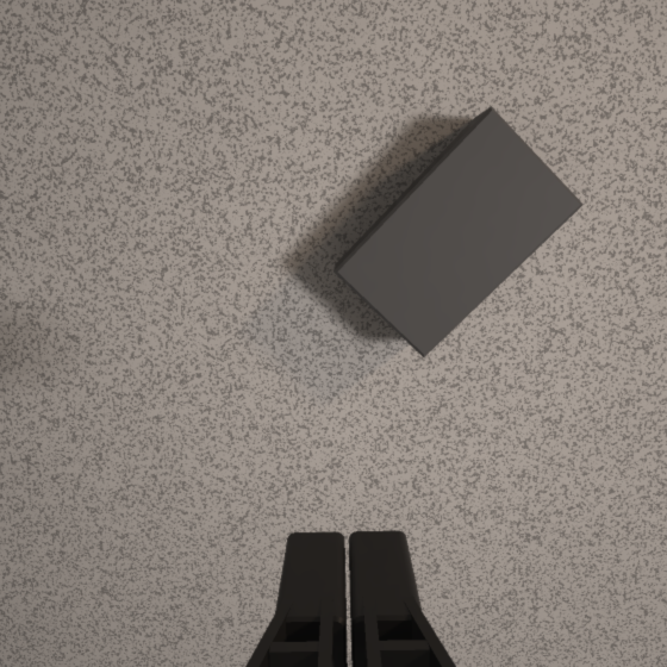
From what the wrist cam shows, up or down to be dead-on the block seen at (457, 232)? up
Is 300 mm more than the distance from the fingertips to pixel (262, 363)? Yes.
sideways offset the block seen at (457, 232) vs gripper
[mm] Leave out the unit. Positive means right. +47
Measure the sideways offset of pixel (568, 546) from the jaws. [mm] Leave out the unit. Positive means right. +122
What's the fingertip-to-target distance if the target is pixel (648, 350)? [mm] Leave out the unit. 229
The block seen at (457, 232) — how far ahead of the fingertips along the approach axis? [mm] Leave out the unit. 140
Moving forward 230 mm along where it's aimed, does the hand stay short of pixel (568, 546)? No.
